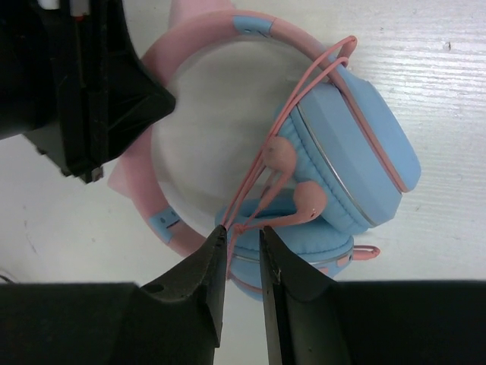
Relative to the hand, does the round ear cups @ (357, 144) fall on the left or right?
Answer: Right
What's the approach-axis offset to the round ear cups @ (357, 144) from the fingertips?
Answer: About 1.1 in
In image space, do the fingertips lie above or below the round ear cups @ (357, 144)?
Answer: Below
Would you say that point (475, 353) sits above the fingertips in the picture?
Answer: No
